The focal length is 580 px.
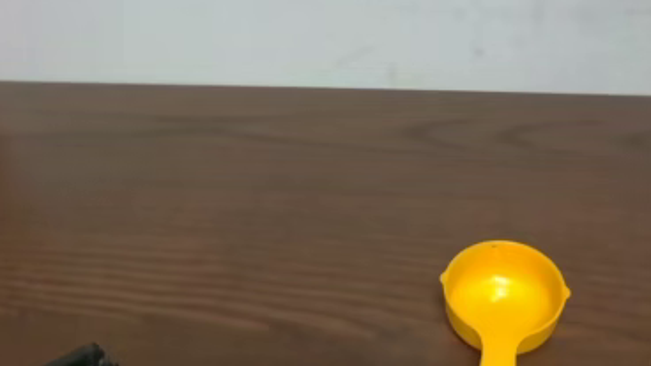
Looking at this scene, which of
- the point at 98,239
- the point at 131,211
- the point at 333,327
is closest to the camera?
the point at 333,327

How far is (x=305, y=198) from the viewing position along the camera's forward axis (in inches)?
17.40

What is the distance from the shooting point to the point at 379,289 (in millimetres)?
350

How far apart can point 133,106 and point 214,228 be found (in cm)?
25.5

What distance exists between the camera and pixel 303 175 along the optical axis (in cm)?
47.1

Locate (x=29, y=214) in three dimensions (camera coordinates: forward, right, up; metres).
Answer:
(0.450, -0.218, -0.024)

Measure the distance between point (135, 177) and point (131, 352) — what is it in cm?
19.6

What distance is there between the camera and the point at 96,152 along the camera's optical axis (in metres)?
0.529

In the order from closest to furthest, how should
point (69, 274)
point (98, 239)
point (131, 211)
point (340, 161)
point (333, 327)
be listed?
point (333, 327)
point (69, 274)
point (98, 239)
point (131, 211)
point (340, 161)

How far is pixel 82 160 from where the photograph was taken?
1.709 ft

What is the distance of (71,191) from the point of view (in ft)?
1.557

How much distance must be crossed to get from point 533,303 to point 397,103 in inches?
12.26

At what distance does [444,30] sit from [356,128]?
0.140 meters

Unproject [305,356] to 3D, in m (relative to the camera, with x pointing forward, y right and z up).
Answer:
(0.310, -0.010, -0.093)

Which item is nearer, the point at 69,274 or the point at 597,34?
the point at 69,274

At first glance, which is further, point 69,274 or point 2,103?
point 2,103

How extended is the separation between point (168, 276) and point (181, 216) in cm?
6.7

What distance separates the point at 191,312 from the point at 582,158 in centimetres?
33.2

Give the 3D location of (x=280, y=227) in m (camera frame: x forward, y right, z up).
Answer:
(0.413, -0.031, -0.031)

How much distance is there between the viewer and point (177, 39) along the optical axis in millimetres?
630

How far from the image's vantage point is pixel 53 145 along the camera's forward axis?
54.9 centimetres

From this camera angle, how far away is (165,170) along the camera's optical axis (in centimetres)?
49.5

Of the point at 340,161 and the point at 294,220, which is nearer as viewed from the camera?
the point at 294,220
